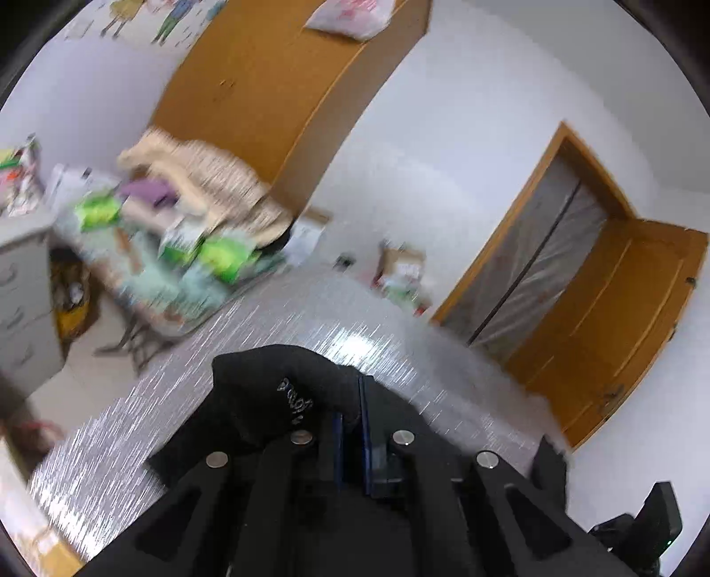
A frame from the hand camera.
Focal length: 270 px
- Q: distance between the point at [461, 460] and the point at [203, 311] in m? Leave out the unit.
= 0.53
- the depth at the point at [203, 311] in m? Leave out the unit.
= 0.48
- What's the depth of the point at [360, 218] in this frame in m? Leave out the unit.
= 1.41
